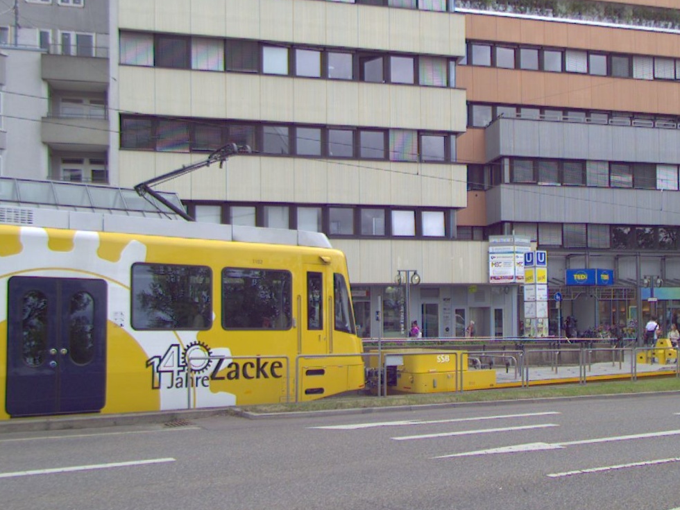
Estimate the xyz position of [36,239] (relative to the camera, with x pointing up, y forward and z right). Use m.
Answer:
(0.23, 11.85, -5.07)

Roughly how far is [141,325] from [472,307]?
1121 inches

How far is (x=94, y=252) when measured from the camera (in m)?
12.3

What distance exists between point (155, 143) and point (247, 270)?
18.9m

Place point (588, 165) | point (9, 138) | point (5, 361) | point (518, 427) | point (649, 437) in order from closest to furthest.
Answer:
point (649, 437) → point (518, 427) → point (5, 361) → point (9, 138) → point (588, 165)

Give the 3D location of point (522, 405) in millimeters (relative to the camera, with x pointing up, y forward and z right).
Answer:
(-2755, 12703, 3497)

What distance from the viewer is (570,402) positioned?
519 inches

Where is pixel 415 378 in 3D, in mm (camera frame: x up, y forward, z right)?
(-2754, 15603, 1753)

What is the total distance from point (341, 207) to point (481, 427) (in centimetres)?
2788

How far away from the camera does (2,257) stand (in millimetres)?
11563

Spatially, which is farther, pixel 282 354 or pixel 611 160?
pixel 611 160

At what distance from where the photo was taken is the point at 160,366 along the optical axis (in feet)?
41.6

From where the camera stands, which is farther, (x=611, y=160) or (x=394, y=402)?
(x=611, y=160)

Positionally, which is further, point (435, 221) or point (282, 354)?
point (435, 221)

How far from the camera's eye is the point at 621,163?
150 feet

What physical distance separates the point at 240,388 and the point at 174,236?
3.09 meters

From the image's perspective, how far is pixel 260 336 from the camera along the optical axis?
1366 cm

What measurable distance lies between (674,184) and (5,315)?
137 feet

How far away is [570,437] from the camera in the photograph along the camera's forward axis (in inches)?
342

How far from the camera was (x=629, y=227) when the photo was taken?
4257cm

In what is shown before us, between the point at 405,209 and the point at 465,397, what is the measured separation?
22.4 meters

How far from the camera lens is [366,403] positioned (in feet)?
42.0

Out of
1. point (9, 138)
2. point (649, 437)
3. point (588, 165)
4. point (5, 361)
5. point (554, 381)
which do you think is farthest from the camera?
point (588, 165)
